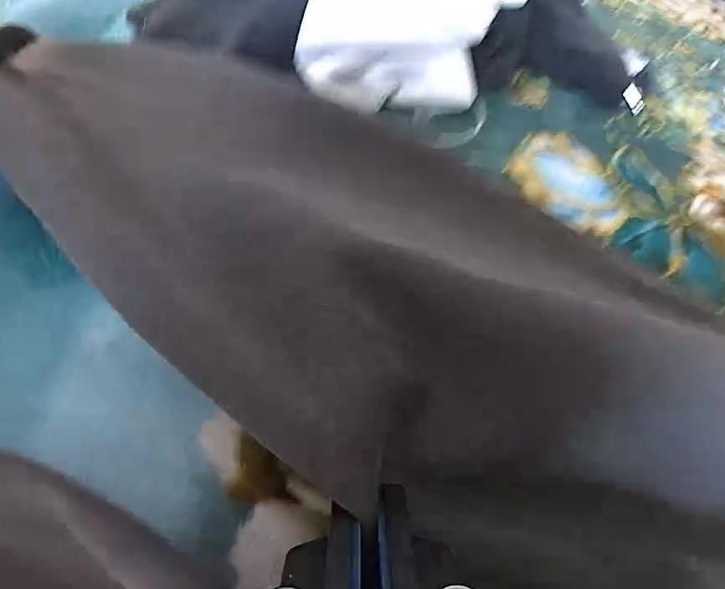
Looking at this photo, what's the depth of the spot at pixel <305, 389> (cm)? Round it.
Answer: 13 cm.
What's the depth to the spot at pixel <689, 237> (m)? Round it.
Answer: 0.26 m.
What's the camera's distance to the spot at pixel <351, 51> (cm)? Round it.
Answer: 29 cm.
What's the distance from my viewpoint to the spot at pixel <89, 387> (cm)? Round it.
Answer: 18 cm.
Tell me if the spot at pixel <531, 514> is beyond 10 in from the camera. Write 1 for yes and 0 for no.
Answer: 0
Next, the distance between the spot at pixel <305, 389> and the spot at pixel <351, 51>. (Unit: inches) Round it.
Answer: 9 in.
